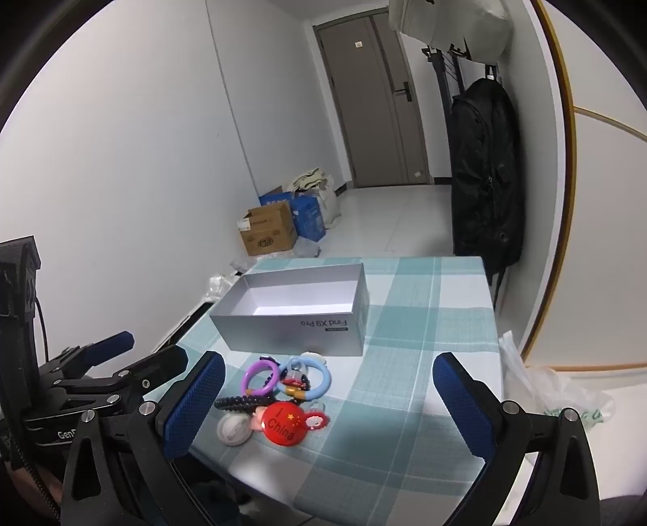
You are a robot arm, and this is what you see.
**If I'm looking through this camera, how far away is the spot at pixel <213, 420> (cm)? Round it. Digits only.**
22

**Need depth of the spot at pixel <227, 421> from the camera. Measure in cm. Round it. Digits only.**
21

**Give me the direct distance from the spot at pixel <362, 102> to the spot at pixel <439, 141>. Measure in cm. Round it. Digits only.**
85

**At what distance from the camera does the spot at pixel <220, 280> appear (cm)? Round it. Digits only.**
113

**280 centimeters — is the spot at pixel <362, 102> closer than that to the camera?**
yes

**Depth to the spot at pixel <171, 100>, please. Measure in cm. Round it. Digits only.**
76

